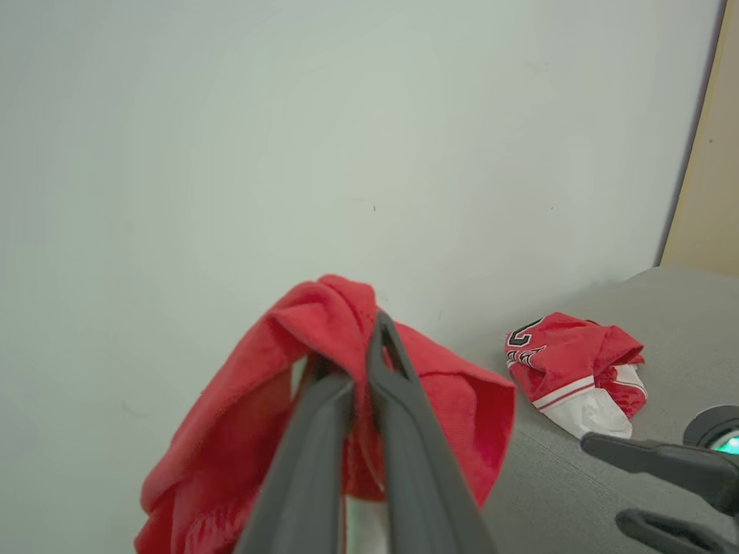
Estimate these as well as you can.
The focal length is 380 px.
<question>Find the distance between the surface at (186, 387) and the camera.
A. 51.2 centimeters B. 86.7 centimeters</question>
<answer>A.</answer>
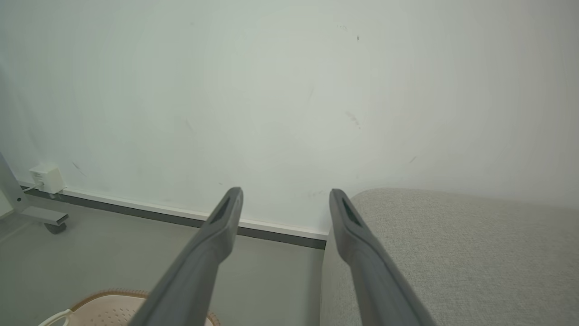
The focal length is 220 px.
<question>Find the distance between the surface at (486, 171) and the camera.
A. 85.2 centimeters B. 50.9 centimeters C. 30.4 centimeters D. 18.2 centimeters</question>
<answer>B.</answer>
